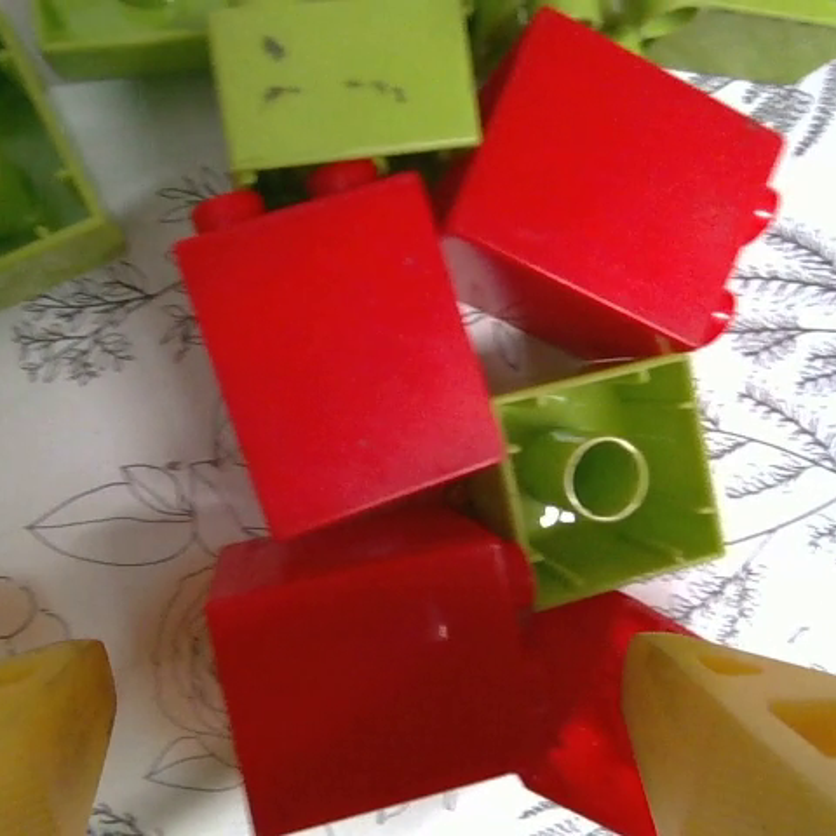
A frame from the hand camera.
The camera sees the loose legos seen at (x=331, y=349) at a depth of 3.3 in.
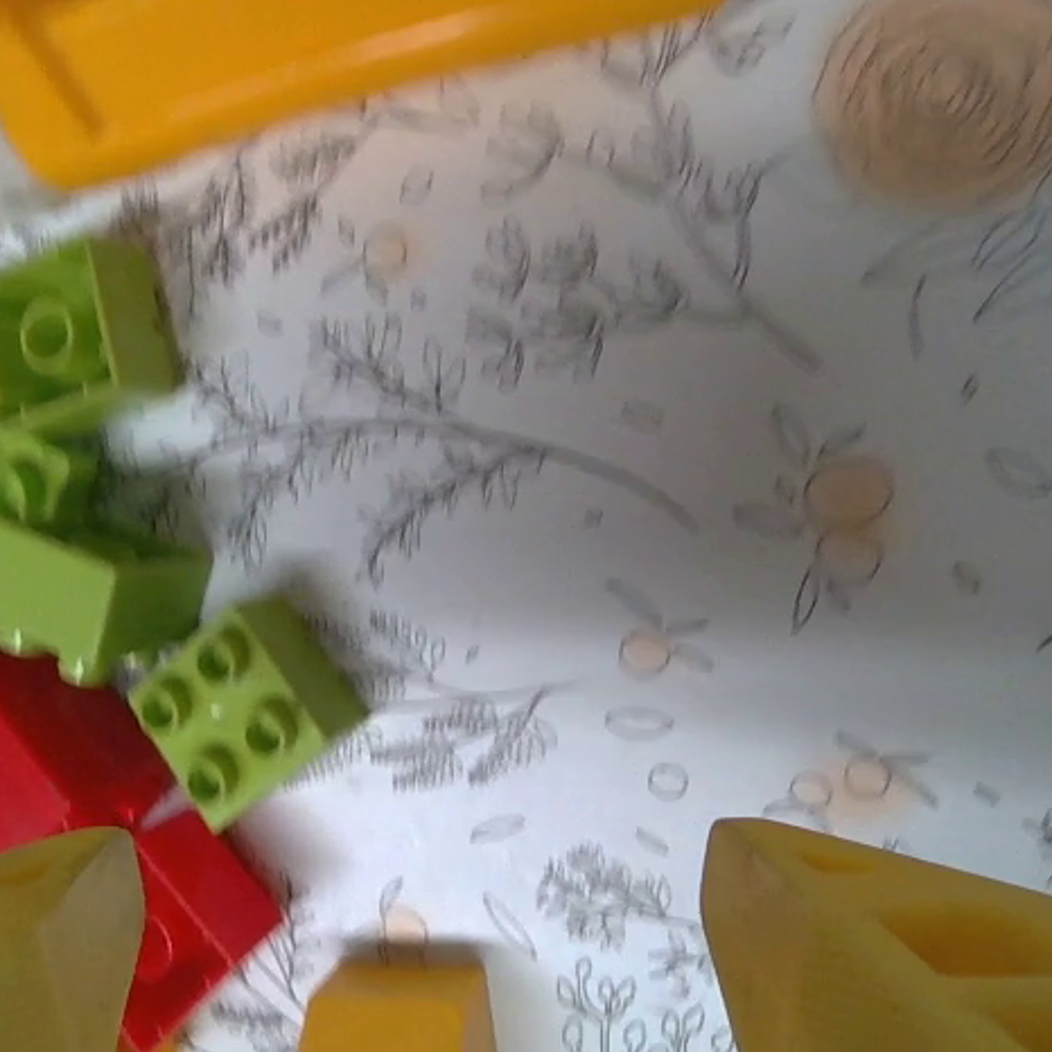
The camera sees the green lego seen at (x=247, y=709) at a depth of 6.3 in.
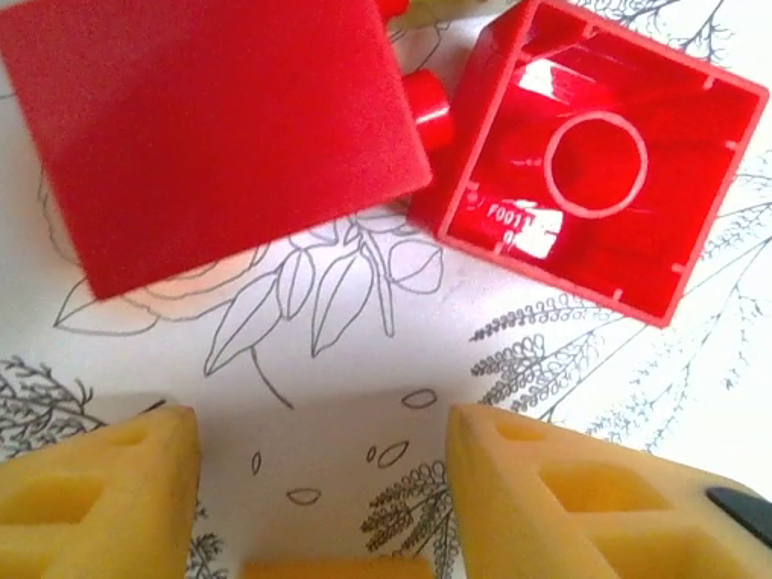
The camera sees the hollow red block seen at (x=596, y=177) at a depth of 3.0 in.
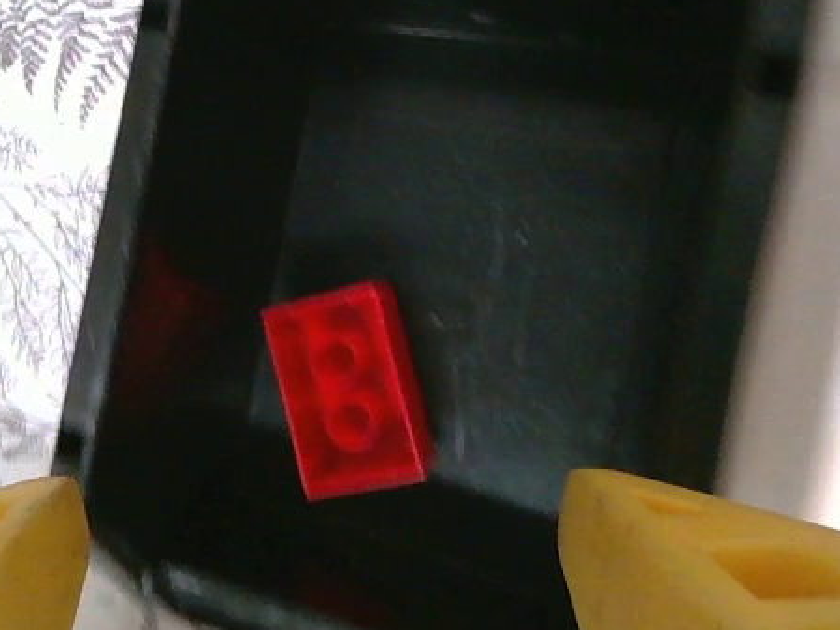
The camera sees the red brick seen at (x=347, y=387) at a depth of 7.3 in.
